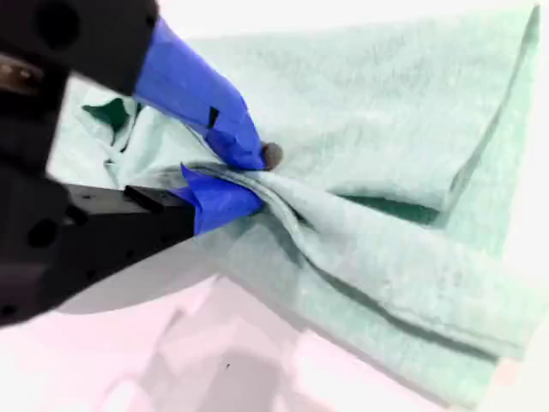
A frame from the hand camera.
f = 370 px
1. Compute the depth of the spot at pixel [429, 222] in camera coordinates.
Approximately 11.0cm
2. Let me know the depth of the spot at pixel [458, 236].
Approximately 10.7cm
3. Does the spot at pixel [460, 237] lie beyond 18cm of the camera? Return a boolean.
False
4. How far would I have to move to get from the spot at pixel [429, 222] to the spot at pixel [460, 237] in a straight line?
Approximately 0.9cm
